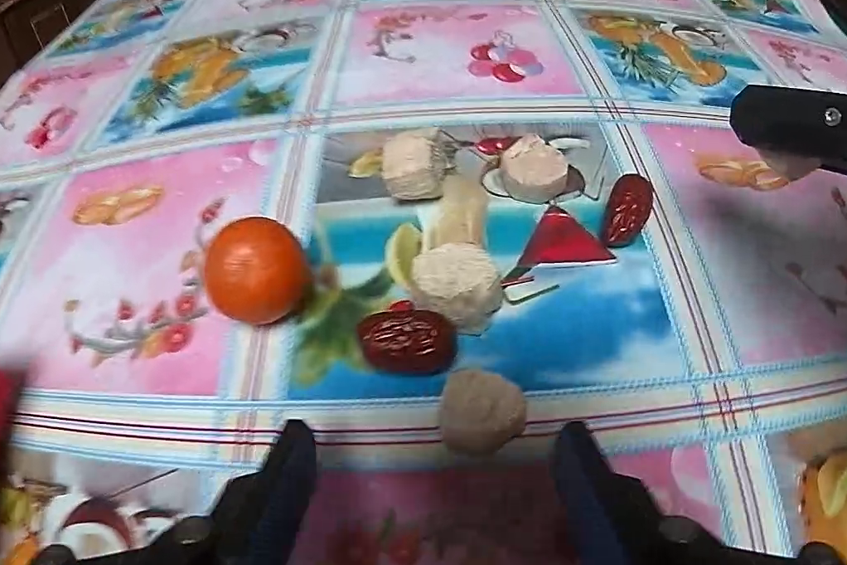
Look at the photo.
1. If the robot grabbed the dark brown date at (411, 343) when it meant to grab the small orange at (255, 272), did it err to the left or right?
right
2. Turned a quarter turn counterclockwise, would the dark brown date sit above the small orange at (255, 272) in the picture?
yes
